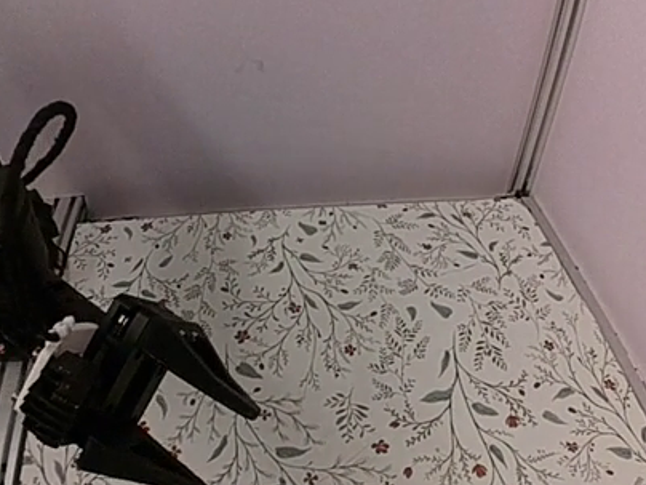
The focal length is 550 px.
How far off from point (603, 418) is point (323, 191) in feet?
1.771

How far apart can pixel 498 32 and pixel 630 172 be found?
27.8 cm

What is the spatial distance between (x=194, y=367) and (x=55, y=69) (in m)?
0.580

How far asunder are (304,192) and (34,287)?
596mm

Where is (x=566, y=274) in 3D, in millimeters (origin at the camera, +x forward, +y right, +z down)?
(724, 347, 45)

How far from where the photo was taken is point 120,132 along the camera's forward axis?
0.759 metres

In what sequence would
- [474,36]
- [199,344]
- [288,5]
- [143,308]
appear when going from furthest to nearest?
[474,36] → [288,5] → [199,344] → [143,308]

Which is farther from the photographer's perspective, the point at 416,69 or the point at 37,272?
the point at 416,69

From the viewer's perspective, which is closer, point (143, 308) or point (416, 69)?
point (143, 308)

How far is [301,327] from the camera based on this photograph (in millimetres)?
642

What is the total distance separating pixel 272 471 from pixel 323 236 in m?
0.355

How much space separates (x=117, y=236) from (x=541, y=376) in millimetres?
599

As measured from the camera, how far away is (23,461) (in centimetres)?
48.4

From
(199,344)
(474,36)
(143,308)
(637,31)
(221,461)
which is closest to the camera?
(143,308)

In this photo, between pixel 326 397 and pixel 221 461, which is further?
pixel 326 397

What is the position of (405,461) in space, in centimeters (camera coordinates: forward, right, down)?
(51.3, 8.1, 22.0)

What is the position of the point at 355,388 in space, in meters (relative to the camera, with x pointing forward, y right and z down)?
(0.580, 0.035, 0.159)

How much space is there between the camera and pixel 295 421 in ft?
1.791

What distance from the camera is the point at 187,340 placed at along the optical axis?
0.314 meters

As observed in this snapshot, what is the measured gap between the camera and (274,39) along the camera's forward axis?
2.289ft

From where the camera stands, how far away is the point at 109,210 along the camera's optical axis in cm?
84.5

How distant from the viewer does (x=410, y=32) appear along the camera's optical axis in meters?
0.712

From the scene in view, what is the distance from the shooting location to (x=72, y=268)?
0.698 meters
